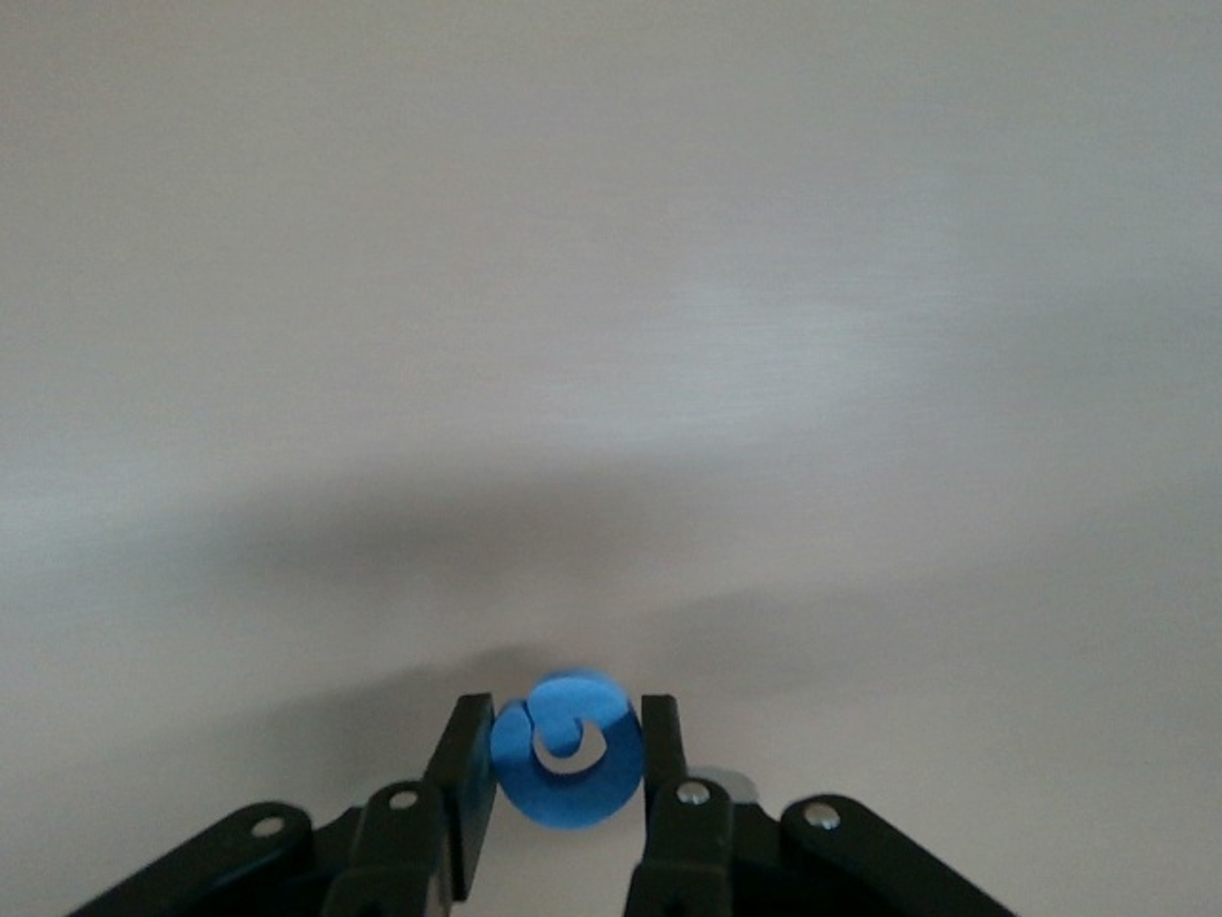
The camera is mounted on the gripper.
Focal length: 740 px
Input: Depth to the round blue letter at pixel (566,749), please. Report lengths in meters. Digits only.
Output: 0.147
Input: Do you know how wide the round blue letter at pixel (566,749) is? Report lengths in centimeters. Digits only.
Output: 3.1
